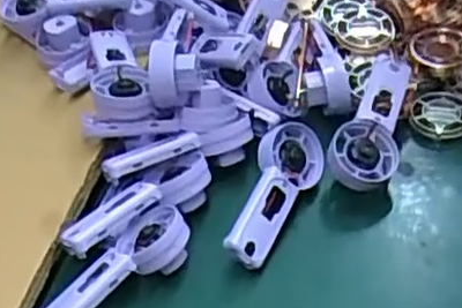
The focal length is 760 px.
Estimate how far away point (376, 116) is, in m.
0.45
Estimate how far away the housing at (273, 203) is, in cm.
43.6
